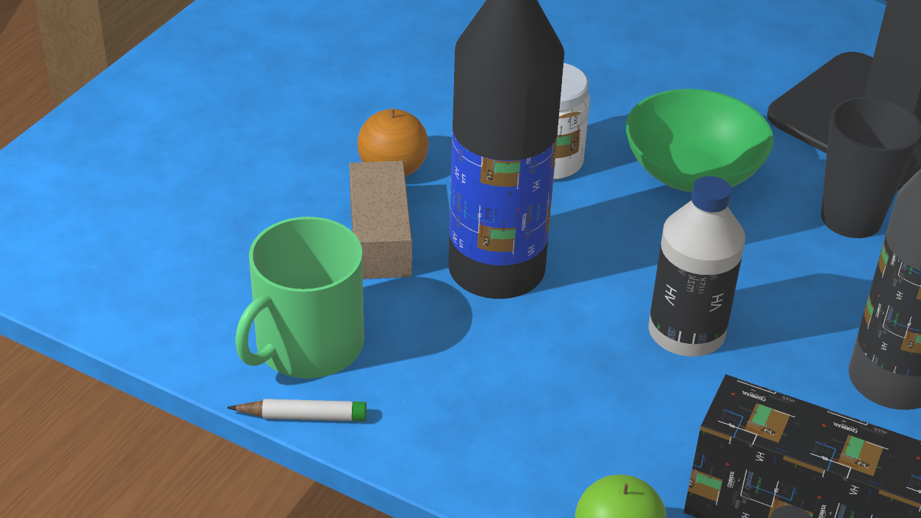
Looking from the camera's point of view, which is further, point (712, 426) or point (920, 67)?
point (920, 67)

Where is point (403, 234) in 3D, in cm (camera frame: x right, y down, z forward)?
(-5.0, -2.2, 134.2)

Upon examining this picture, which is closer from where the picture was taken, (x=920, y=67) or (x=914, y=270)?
(x=914, y=270)

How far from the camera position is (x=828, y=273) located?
1.386 meters

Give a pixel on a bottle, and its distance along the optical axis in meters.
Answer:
[697,272], 1.239 meters

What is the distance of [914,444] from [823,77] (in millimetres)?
598

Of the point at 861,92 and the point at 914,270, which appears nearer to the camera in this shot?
the point at 914,270

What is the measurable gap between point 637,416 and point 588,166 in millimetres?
328

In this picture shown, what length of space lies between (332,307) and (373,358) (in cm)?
8.4

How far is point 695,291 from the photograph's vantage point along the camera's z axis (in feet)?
4.109

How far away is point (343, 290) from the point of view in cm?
122.2

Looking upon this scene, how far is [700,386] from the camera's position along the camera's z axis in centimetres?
127.6

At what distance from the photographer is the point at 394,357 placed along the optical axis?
129.1 centimetres

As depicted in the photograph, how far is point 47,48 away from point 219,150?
3.810ft

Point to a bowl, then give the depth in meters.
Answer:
(698,137), 1.519 meters

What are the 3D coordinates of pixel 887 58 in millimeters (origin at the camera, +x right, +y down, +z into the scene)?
(413, -194, 1478)

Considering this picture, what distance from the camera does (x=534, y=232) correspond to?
4.302 ft

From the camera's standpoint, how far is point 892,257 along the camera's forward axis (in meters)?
1.184

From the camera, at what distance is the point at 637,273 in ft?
4.524
